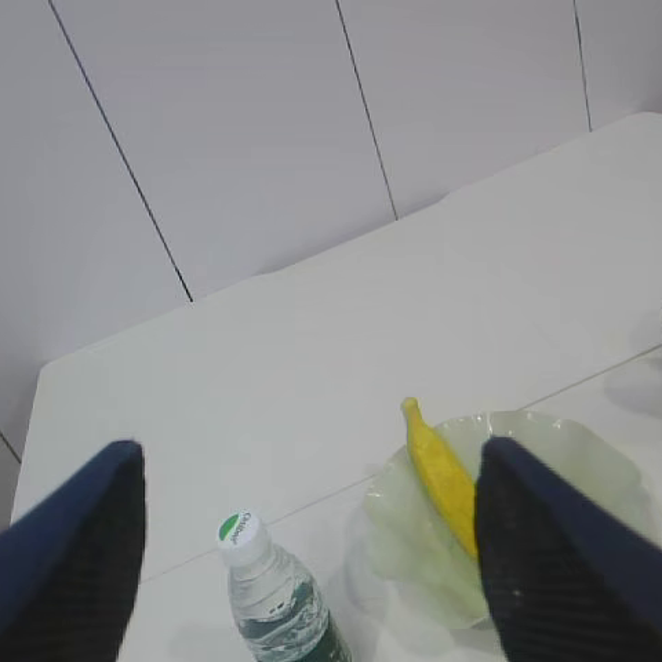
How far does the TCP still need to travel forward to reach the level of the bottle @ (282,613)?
23.3 cm in the pointing direction.
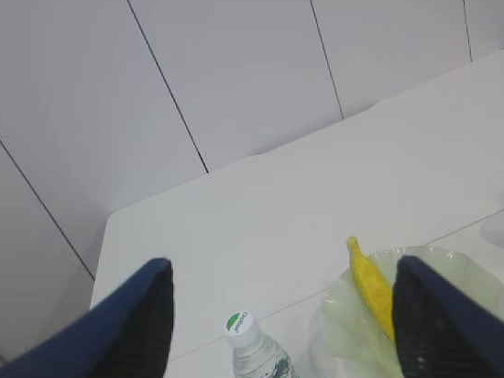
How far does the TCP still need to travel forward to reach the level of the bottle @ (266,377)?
23.4 cm in the pointing direction.
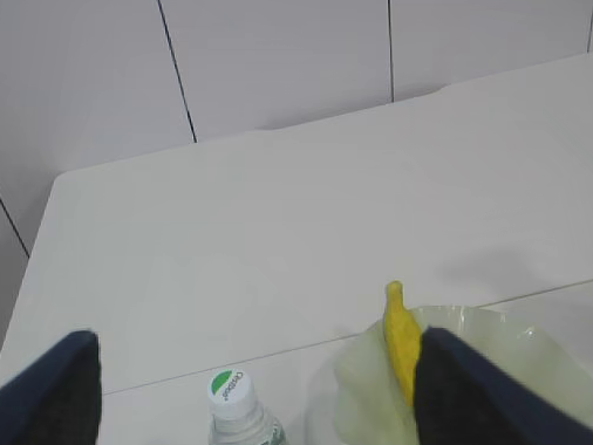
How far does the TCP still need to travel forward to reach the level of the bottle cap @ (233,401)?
21.0 cm in the pointing direction.
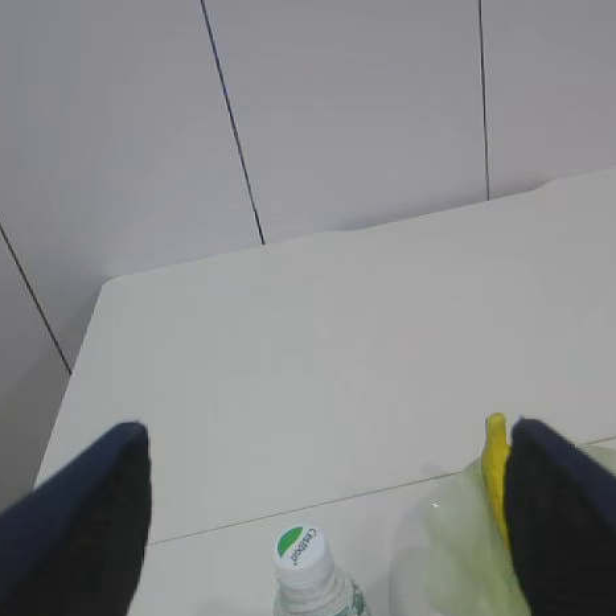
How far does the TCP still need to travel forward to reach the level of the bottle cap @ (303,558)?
18.0 cm in the pointing direction.
